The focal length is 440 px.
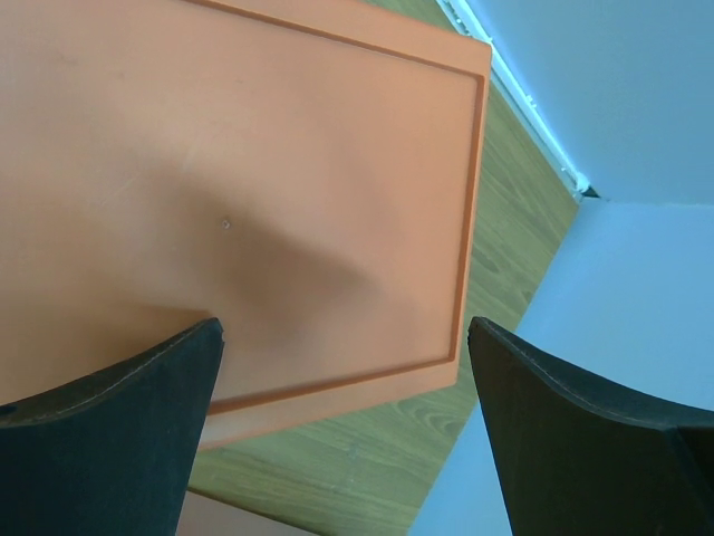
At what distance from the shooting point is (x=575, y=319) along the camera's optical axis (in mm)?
490

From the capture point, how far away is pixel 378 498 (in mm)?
418

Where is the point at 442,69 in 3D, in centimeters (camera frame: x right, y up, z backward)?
(3.4, 8.4, -18.1)

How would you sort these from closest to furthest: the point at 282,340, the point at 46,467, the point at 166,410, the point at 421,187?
the point at 46,467, the point at 166,410, the point at 282,340, the point at 421,187

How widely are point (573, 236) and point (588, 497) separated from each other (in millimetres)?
506

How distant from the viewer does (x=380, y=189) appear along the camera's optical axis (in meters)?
0.178

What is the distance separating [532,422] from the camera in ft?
0.312

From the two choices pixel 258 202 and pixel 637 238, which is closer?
pixel 258 202

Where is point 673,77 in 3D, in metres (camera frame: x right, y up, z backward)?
(0.246, 0.152, -0.340)

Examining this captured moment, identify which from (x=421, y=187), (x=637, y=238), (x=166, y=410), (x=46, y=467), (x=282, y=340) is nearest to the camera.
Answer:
(x=46, y=467)

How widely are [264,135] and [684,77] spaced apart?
13.98 inches

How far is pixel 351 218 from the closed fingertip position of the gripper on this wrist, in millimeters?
47

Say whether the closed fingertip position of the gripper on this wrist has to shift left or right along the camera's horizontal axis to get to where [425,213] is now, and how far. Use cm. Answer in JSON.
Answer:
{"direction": "right", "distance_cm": 3.5}

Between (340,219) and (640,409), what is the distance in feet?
0.395

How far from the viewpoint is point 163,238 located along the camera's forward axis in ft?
0.446

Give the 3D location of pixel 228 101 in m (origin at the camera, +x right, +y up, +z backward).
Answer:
(-0.042, 0.054, -0.139)

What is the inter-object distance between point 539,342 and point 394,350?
361 millimetres

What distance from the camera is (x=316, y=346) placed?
0.175 m

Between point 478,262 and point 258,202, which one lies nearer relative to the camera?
point 258,202

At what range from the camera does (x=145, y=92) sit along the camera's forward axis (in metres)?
0.126

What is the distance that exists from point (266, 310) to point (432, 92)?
112 mm

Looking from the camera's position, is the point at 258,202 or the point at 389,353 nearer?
the point at 258,202

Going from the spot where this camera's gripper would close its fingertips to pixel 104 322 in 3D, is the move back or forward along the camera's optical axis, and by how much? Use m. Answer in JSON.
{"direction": "back", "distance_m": 0.019}

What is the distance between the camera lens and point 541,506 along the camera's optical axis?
0.298 feet

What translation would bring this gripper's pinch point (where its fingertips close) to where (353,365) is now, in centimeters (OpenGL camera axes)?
(0.3, -2.1, -3.7)

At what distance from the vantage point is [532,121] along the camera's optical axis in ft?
1.439

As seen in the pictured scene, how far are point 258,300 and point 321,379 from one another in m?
0.045
